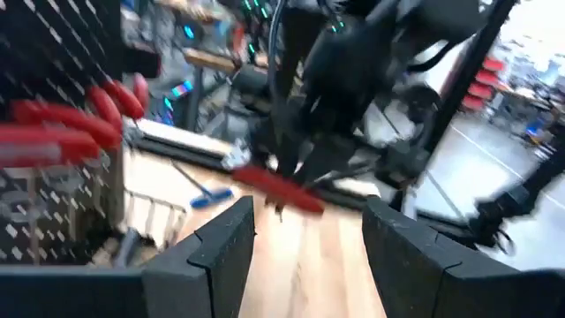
> Distance from point column 117, row 264 to point column 401, row 289? Report lengths in centimetres. Roughly is fine. Digits only.
40
> Distance from point column 424, row 299 to point column 120, row 41? Report lengths in centimetres. Roughly is fine. Digits only.
39
> Distance from point column 78, row 18 to point column 214, row 65? Report lengths in centimetres. Roughly is fine. Digits only.
166
> Depth of point column 379, row 253 from the viewer? Report lengths in centimetres. Roughly is fine. Digits only.
9
> Which of point column 78, row 18 and point column 214, row 65 is at the front, depth-wise?
point column 78, row 18
> Estimate depth: point column 401, row 289. Report lengths in centimetres. Roughly is fine. Digits only.
7
> Point column 424, row 299 and point column 120, row 41: which is further from the camera?
point column 120, row 41
